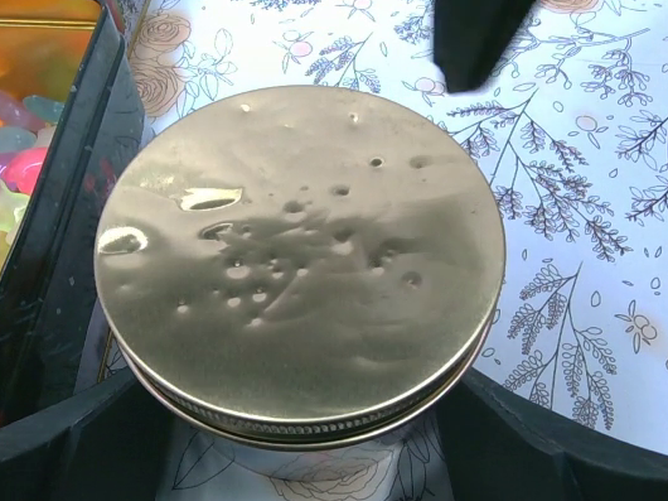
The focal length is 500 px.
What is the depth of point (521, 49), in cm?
22.8
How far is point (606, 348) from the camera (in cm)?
15.7
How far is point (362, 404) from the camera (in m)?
0.081
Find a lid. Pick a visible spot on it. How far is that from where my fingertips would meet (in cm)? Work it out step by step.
Where the fingertips would meet: at (304, 363), depth ≈ 14.9 cm
Lid: at (300, 247), depth ≈ 9.5 cm
Ahead = object depth − fingertip depth = 9.5 − 14.9 = -5.4 cm
Right of the fingertips ≈ 0.0 cm
Down from the fingertips ≈ -2.9 cm
Distance = √(ahead² + right² + down²) = √((-5.4)² + 0.0² + (-2.9)²) = 6.1 cm
